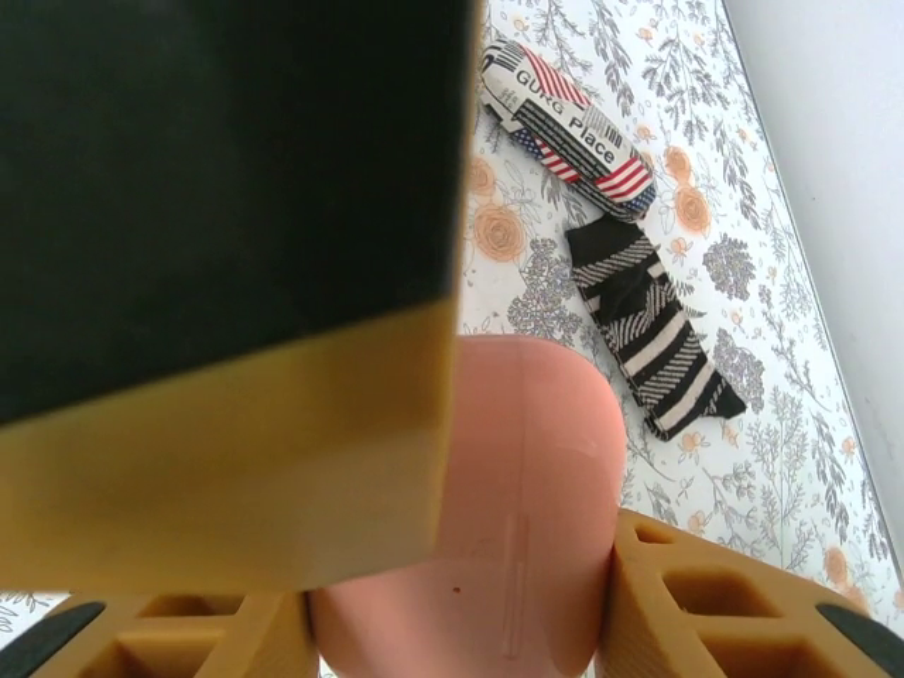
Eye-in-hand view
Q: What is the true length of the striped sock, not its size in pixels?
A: I make the striped sock about 6.3 inches.
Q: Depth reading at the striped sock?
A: That's 15.8 inches.
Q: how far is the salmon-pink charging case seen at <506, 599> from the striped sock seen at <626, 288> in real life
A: About 14.2 inches.
